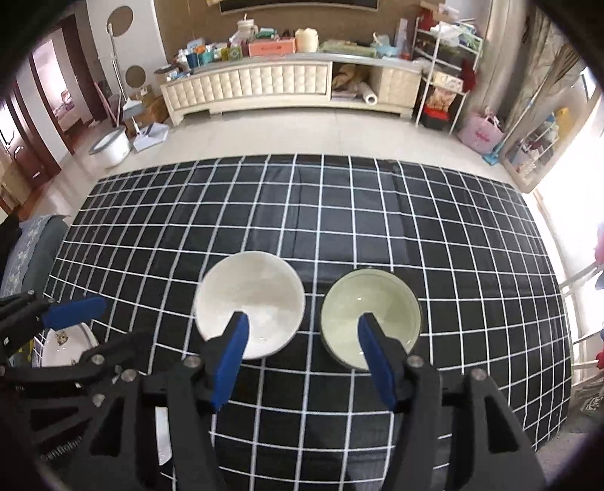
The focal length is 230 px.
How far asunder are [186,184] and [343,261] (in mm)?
320

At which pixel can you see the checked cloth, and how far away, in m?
(340, 212), 0.342 m

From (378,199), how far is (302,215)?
12.9cm

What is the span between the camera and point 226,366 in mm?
78

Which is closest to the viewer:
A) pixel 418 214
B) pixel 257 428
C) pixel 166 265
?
pixel 257 428

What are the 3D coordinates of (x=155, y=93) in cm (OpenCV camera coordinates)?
(-120.9, -133.4, 123.7)

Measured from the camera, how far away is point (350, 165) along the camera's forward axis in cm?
39.4

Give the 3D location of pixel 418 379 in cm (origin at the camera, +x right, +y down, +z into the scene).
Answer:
(4.0, 4.2, 6.3)

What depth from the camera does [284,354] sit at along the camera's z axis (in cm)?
24.5

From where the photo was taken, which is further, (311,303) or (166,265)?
(166,265)

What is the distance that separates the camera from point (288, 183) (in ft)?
1.224

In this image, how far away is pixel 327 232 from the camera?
12.77 inches

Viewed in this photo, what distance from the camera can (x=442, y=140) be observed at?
1.217 m

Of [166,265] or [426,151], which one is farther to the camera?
[426,151]

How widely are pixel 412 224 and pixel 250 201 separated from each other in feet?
0.844

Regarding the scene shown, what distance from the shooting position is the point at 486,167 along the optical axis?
1122 millimetres

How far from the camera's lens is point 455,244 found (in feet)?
1.022

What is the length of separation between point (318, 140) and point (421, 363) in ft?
4.163
